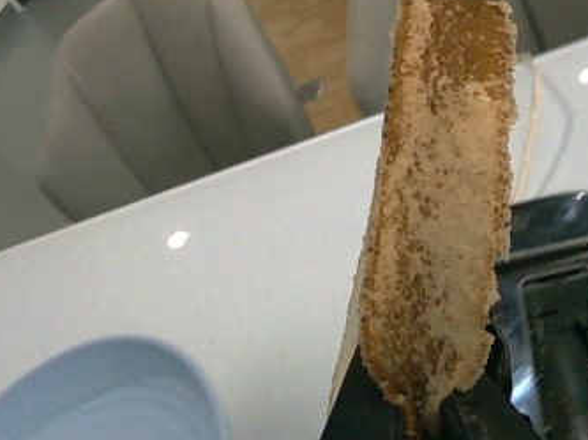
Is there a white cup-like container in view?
No
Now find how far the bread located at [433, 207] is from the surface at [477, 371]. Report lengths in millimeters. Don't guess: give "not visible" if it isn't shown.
20
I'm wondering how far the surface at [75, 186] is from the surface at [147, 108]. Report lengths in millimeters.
171
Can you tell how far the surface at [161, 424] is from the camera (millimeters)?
309
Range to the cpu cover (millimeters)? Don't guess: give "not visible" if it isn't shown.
not visible
